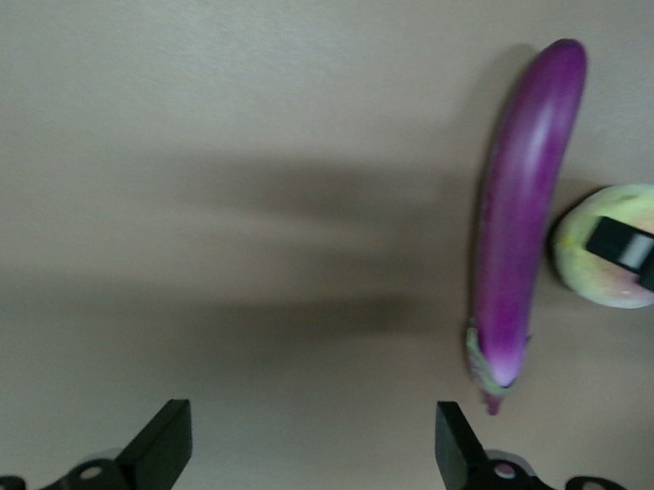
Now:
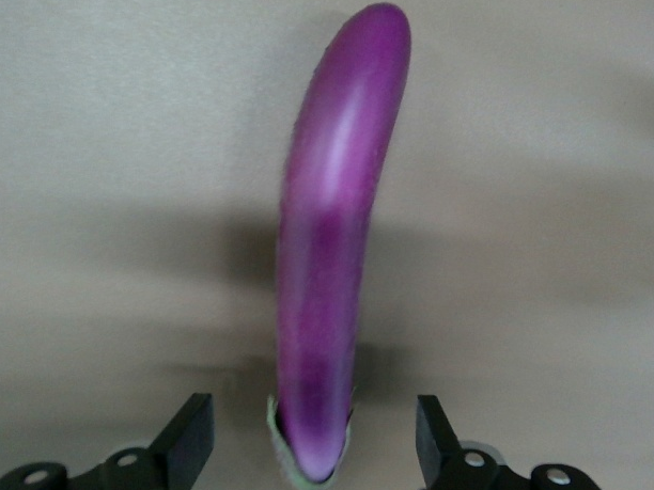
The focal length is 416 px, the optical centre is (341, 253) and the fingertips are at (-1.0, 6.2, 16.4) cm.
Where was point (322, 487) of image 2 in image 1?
[505, 391]
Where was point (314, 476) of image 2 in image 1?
[501, 383]
